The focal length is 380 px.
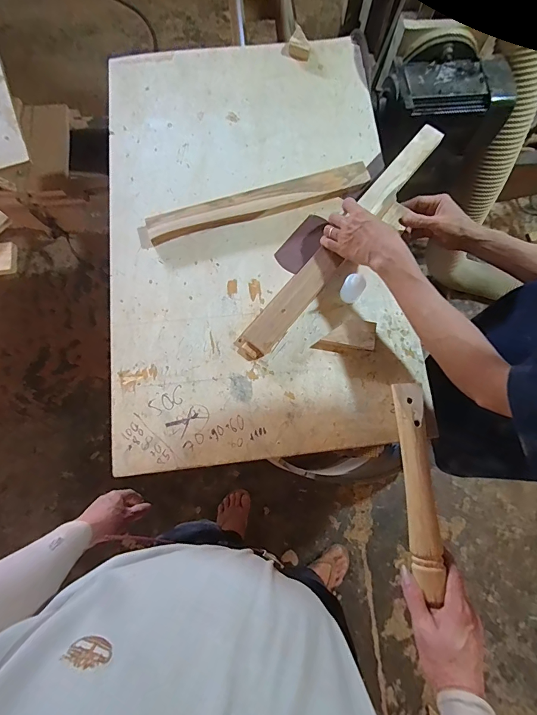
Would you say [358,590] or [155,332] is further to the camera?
[358,590]

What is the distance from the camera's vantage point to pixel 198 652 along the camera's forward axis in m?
0.282

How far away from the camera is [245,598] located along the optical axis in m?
0.366

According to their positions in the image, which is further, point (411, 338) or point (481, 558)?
point (481, 558)

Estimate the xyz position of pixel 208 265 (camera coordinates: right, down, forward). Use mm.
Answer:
(-104, -161, 660)

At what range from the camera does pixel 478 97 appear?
2.782 feet

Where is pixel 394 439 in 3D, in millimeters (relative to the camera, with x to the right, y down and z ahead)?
(197, 128, 591)

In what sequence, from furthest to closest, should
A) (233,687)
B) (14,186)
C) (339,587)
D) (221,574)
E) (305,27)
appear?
(305,27), (339,587), (14,186), (221,574), (233,687)

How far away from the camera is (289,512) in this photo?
4.666 ft

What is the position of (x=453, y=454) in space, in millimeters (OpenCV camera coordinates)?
(371, 194, 761)

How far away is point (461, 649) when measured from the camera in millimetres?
473

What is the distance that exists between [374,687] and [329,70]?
5.979 ft

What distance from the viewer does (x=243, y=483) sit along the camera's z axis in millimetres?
1437

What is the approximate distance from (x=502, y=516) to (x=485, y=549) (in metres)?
0.143

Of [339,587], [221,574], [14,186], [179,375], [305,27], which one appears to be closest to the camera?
[221,574]

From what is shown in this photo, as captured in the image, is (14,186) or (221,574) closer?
(221,574)

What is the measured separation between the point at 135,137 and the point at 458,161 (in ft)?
3.117

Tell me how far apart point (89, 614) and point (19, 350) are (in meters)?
1.623

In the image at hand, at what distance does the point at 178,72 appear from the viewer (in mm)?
768

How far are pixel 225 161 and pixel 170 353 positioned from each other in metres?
0.386

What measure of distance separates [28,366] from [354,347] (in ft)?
4.934

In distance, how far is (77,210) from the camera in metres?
1.206

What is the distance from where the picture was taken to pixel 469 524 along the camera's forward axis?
145.7cm
